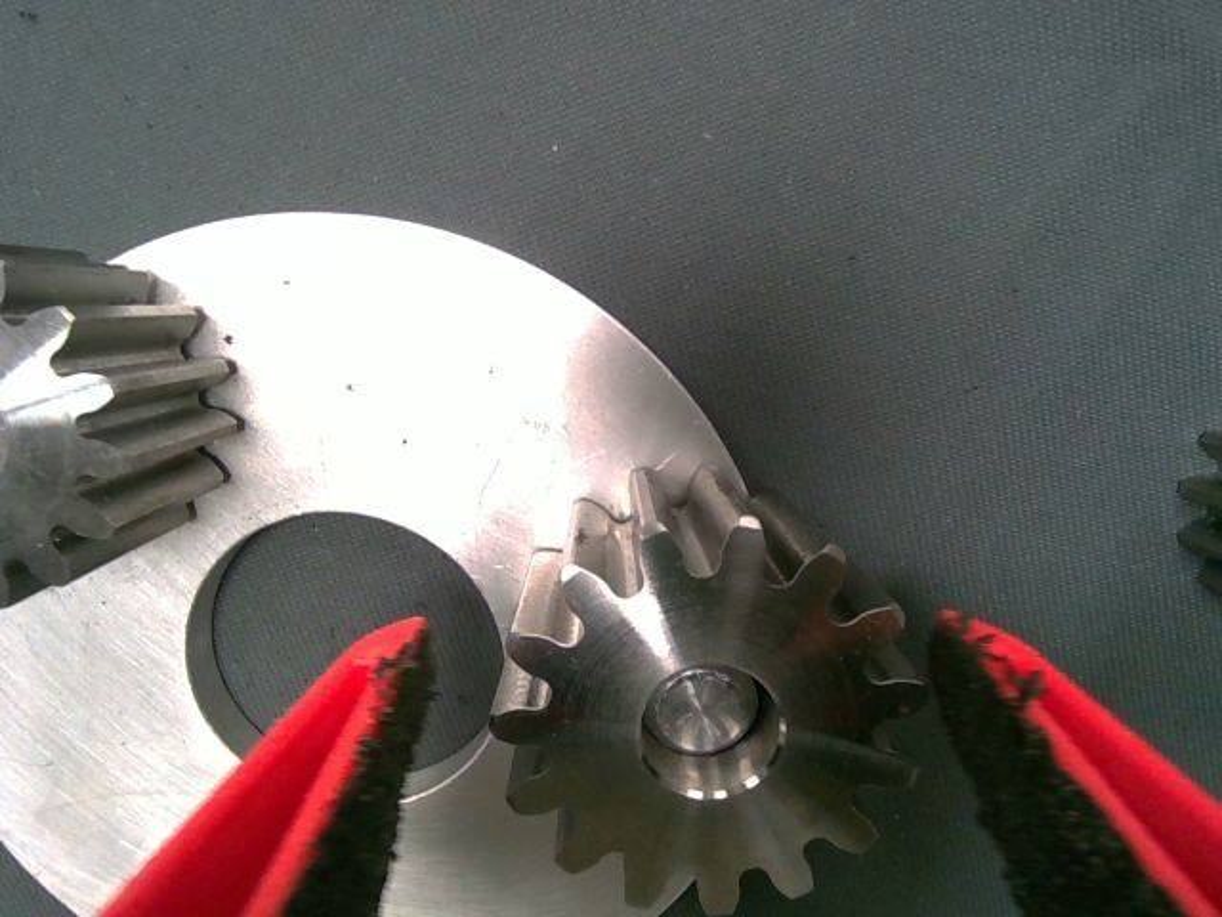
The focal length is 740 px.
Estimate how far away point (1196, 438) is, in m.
0.119
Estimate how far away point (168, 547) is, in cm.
11.2
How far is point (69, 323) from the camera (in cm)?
8.3
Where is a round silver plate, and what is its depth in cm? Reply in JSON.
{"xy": [426, 386], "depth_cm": 10.8}
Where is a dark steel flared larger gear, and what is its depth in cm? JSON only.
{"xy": [707, 679], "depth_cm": 8.7}
